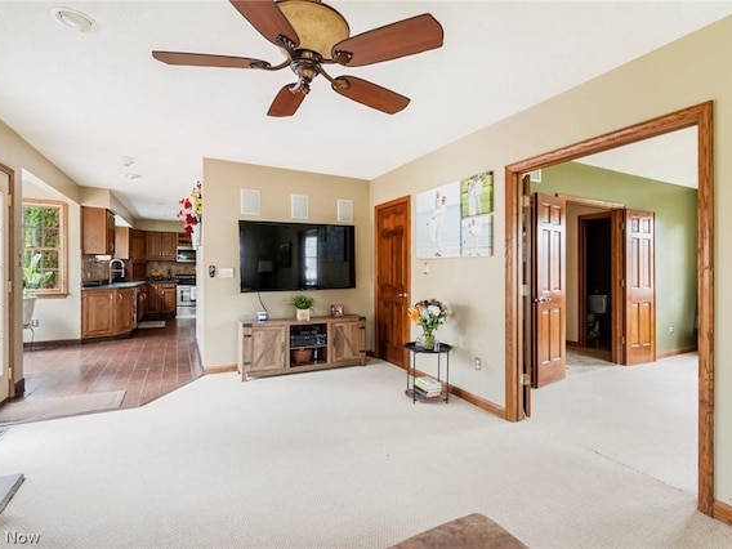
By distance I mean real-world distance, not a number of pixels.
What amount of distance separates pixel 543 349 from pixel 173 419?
3740 mm

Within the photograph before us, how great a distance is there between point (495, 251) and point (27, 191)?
270 inches

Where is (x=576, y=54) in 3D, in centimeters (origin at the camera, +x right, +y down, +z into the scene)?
(129, -134, 223)

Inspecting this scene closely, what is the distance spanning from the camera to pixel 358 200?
5395 mm

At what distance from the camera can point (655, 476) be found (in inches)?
89.9

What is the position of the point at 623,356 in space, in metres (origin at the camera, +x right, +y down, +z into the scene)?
(3.50, 1.11, 4.97)

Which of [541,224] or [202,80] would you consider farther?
[541,224]

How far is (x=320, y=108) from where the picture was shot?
10.1 feet

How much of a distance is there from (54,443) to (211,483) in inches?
55.4

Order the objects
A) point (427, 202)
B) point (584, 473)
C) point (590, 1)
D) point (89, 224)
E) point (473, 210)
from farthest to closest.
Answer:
point (89, 224), point (427, 202), point (473, 210), point (584, 473), point (590, 1)

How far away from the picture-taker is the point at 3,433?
2885 mm

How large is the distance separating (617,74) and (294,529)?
3266 mm

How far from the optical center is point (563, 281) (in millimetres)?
4378

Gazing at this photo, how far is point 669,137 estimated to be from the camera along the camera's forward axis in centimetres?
354

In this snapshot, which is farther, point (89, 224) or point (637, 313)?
point (89, 224)

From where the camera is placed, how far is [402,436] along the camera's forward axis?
2843 millimetres

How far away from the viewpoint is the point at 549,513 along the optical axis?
193cm

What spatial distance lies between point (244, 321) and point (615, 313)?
16.3ft

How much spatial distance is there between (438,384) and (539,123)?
2.46m

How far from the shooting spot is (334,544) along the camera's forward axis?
173cm

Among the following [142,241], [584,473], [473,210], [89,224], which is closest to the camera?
[584,473]

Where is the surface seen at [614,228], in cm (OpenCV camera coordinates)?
(346, -64, 509)
